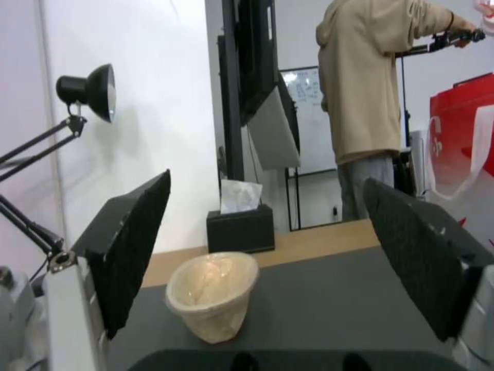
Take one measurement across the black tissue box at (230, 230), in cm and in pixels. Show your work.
Actual span ≈ 19.5 cm
Opposite edges: (207, 232), (273, 227)
Span in the image = √((273 - 207)² + (232 - 227)²) = 66 px
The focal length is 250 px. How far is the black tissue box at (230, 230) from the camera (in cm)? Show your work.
Depth = focal length · actual span / span in the image = 250 · 19.5 / 66 = 73.9 cm
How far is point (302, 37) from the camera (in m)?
3.156
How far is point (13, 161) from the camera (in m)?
0.640
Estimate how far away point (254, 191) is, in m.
0.776
